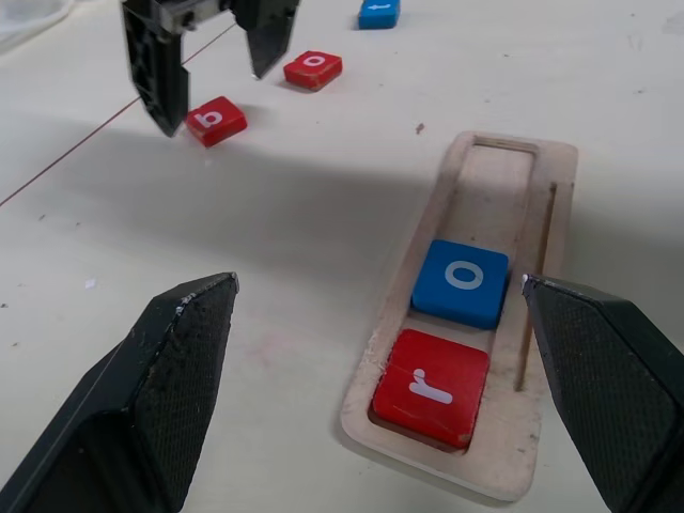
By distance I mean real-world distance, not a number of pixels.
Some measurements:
- Please determine how far apart the spot at pixel (608, 299) and the spot at pixel (207, 140) are.
- approx. 8.9 inches
- How far off is the spot at pixel (406, 265) from the wooden tray at (503, 182)?
- approx. 2.8 inches
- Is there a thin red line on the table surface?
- Yes, a thin red line runs across the white surface.
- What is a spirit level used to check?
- Whether a surface is level or upright
- How far away does the wooden tray at (503, 182) sit from the point where this was shot?
- approx. 8.0 inches
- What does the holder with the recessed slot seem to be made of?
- Light-coloured wood
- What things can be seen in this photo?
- Red and blue letter tiles, a wooden tray, black gripper fingers, a white table
